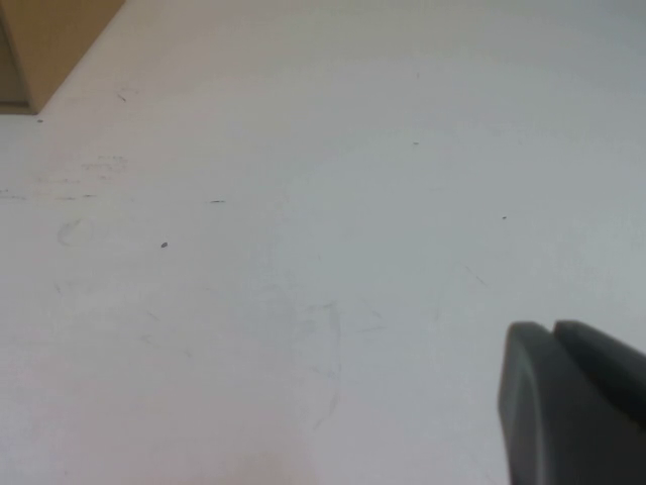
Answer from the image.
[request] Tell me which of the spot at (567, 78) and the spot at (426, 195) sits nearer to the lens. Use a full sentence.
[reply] For the spot at (567, 78) versus the spot at (426, 195), closer to the camera is the spot at (426, 195).
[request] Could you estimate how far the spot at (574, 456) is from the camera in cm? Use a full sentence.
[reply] Along the camera's viewing axis, the spot at (574, 456) is 7.0 cm out.
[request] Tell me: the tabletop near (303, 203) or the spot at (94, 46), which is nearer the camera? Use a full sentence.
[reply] When the tabletop near (303, 203) and the spot at (94, 46) are compared by distance to the camera, the closer is the tabletop near (303, 203).
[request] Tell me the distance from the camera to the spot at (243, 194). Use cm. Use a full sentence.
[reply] The photo places the spot at (243, 194) at a depth of 38.3 cm.
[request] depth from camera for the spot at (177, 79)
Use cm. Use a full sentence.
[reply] The distance from the camera to the spot at (177, 79) is 50.1 cm.
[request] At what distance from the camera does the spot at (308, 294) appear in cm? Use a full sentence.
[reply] Judging by eye, the spot at (308, 294) is 31.7 cm from the camera.
